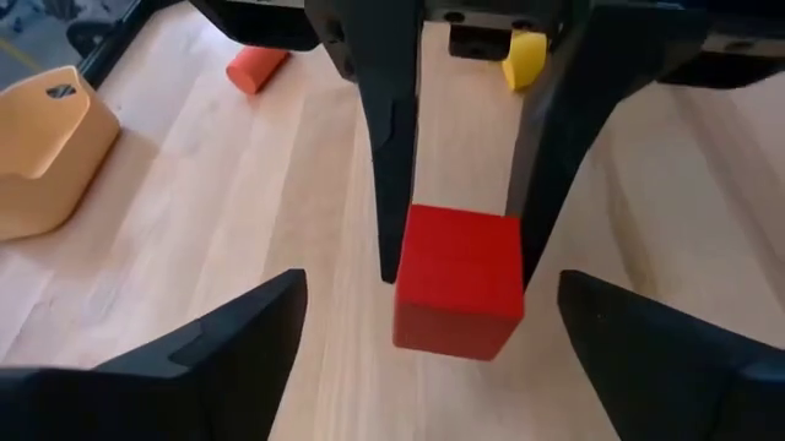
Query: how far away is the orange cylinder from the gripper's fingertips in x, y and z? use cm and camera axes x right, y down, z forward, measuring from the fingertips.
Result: (-13.0, -15.0, 22.1)
